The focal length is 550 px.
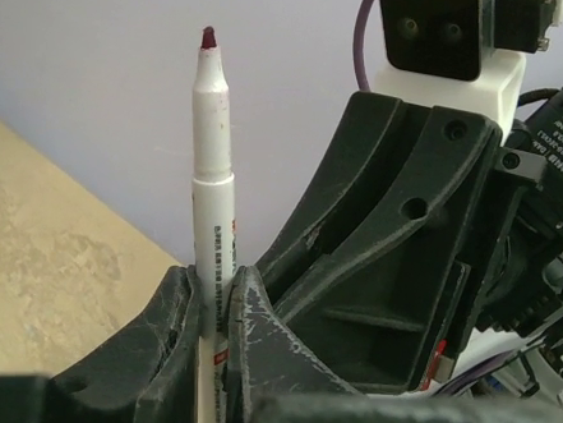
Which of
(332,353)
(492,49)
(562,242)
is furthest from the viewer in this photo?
(562,242)

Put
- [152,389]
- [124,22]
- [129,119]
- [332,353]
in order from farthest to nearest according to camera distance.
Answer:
[129,119] > [124,22] > [332,353] > [152,389]

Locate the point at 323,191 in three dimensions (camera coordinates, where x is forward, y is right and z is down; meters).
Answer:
(0.193, 0.014, -0.007)

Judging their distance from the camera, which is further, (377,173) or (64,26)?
(64,26)

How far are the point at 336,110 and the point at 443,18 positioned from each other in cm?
46.4

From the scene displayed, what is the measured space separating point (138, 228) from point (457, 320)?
596 mm

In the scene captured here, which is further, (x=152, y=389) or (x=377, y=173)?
(x=377, y=173)

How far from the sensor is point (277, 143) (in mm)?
687

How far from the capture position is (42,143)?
27.45 inches

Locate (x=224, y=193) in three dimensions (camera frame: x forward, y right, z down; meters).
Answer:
(0.124, -0.013, -0.004)

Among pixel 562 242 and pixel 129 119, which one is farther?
pixel 129 119

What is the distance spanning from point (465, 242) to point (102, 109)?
0.573 meters

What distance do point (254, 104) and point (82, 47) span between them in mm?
222

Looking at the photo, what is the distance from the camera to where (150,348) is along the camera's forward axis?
0.287 ft

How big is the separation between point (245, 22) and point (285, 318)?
538 millimetres

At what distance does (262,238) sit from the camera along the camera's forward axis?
2.433ft

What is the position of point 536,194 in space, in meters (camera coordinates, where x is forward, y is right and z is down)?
(0.253, 0.114, -0.008)

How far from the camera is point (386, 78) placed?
0.231 metres

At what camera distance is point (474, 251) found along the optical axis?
0.208m

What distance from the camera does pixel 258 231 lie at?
73.9cm

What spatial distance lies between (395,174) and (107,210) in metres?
0.552

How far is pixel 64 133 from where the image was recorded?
69.2 centimetres

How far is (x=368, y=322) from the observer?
0.607ft
